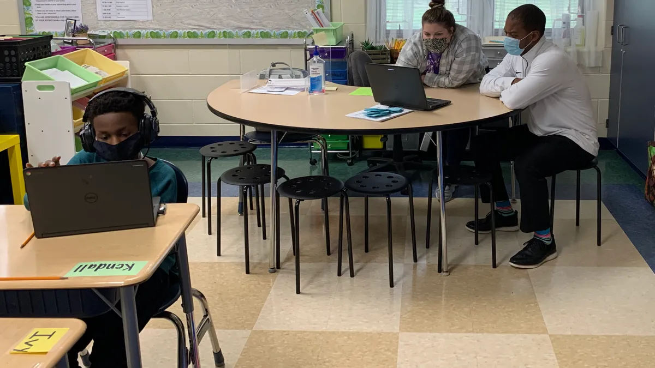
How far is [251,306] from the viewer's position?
2900mm

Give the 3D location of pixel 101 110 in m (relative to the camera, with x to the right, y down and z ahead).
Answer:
(-0.70, -0.23, 2.12)

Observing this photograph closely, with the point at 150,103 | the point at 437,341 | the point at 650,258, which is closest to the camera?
the point at 150,103

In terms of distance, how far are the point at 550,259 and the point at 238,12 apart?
122 inches

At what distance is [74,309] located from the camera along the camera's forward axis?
5.65ft

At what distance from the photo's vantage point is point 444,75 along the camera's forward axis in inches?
149

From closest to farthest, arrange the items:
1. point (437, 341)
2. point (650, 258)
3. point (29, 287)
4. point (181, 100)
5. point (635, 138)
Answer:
point (29, 287) → point (437, 341) → point (650, 258) → point (635, 138) → point (181, 100)

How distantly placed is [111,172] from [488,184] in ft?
6.43

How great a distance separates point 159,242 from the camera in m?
1.73

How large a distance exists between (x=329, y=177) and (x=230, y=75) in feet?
8.02

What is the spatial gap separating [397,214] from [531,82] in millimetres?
1197

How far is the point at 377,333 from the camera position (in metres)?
2.64

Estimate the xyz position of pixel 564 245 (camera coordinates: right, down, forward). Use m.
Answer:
(1.19, 0.31, 3.46)

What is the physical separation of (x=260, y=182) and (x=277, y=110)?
0.35 meters

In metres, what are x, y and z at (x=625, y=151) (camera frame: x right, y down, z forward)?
(2.09, -0.23, 4.80)

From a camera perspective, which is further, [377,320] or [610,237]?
[610,237]

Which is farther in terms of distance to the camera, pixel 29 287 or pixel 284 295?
pixel 284 295

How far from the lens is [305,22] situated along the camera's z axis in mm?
5215

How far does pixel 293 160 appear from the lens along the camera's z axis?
519 cm

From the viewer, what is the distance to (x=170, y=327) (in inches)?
108

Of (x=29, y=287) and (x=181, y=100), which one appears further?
(x=181, y=100)

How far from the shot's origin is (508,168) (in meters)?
4.89

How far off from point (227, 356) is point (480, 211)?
6.47 feet
